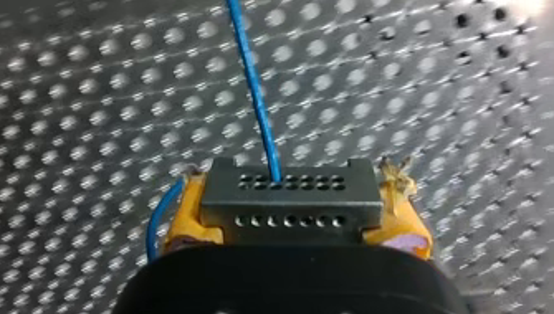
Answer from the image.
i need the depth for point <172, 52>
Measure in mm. Roughly 314 millimetres.
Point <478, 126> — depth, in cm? Estimated at 30.9 centimetres.
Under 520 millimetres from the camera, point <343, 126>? yes
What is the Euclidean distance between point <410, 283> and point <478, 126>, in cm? Just about 25.3 centimetres.
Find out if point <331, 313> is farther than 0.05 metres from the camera yes
